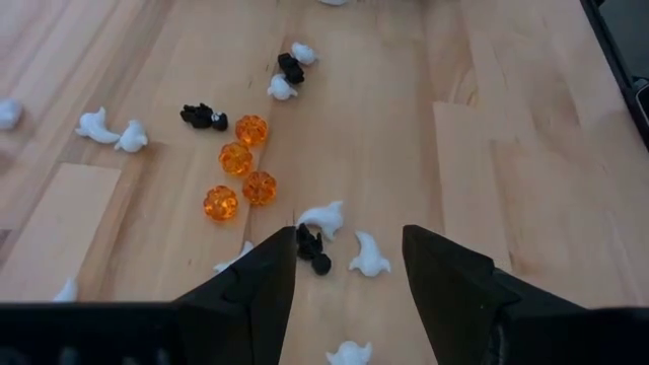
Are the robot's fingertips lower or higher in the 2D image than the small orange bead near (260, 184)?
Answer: In the 2D image, the robot's fingertips appear lower than the small orange bead near (260, 184).
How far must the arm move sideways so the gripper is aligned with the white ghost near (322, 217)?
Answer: Lining my fingers up with the white ghost near (322, 217) takes a sideways move of 0.5 inches to the left.
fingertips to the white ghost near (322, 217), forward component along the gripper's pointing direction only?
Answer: Depth-wise, along the approach, the white ghost near (322, 217) lies in front of the fingers by 4.0 inches.
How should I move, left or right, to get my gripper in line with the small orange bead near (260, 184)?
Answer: Measured against the claw, the small orange bead near (260, 184) lies left.
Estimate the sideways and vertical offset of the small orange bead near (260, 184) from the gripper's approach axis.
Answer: The in-plane displacement from the gripper axis to the small orange bead near (260, 184) amounts to 2.2 inches to the left and 0.8 inches down.
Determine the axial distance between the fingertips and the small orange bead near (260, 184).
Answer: Counting only the direction the gripper points, the small orange bead near (260, 184) is ahead of the jaw tips by 4.6 inches.
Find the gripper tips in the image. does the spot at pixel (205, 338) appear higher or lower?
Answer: In the image, the spot at pixel (205, 338) appears lower than the gripper tips.
